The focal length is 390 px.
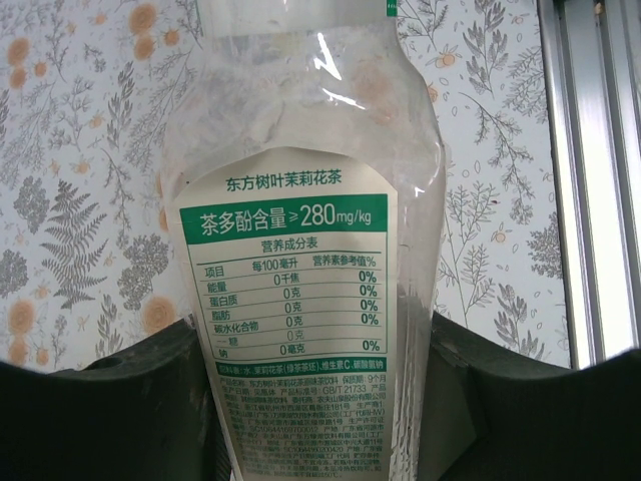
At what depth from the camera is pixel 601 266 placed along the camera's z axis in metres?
0.305

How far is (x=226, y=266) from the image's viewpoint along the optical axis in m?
0.078

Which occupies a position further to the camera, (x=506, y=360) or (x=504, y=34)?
(x=504, y=34)

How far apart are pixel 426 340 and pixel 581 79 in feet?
1.144

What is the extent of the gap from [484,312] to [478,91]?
0.195 m

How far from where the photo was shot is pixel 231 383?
3.43 inches

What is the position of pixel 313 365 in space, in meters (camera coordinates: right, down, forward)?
(-0.001, 0.027, 0.084)

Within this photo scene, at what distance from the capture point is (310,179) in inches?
2.89

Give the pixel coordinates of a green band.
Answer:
[285, 219]

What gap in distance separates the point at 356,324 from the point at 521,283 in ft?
0.939

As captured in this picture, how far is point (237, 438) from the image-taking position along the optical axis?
9.4cm

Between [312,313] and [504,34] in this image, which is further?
[504,34]

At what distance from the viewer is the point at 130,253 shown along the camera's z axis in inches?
16.99

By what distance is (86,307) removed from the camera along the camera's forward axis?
439 mm

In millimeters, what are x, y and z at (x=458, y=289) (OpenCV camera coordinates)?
(120, 40, 332)

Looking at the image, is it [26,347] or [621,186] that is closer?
[621,186]

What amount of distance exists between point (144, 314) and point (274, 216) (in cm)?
39.2

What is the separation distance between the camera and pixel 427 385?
8.9cm
